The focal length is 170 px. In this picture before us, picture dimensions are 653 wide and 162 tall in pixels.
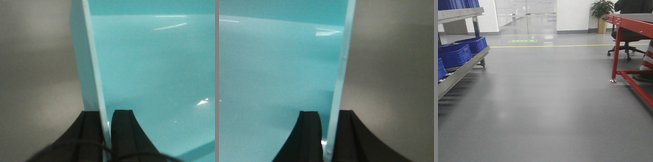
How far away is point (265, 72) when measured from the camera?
20.1 centimetres

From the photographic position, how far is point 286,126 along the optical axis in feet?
0.636

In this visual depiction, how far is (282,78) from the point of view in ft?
0.656

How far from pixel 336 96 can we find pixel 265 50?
136mm

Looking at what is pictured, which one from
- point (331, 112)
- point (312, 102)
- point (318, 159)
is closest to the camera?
point (318, 159)

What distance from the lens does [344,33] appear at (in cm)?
12.2

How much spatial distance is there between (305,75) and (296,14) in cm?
7.0

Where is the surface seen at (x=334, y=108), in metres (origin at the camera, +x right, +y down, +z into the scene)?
(0.004, 0.015, 0.096)

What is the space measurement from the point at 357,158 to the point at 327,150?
0.050 ft

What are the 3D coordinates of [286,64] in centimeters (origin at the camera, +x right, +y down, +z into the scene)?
(-4.7, -1.9, 20.1)

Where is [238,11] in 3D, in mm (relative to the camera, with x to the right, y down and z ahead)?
(-105, -83, 206)

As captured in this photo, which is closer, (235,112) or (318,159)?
(318,159)

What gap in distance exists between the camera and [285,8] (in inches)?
7.41

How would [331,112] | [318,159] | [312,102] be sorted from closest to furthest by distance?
[318,159], [331,112], [312,102]

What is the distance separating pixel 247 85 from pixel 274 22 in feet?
0.269

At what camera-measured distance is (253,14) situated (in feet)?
0.676

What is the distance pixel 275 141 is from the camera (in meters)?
0.194

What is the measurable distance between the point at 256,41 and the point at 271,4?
0.048 meters

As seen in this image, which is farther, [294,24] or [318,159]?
[294,24]

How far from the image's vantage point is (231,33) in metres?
0.214

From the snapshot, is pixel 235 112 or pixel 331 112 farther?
pixel 235 112

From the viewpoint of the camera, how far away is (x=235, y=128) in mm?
198

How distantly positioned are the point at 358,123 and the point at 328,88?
10.7cm
